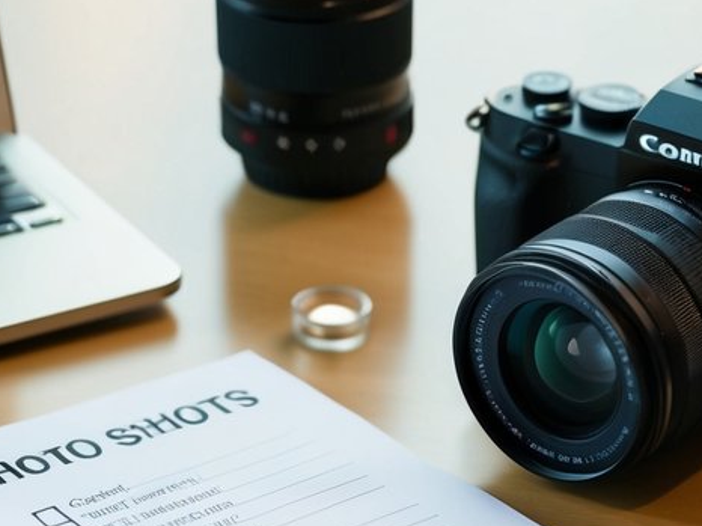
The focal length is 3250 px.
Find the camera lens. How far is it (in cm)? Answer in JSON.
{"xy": [612, 330], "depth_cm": 90.6}
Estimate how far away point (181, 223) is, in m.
1.107
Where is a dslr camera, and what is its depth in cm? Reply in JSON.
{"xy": [675, 263], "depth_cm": 92.8}
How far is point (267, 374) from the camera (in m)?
0.994
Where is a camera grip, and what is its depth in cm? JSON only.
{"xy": [514, 195], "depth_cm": 101.8}
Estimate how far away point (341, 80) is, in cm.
109.7
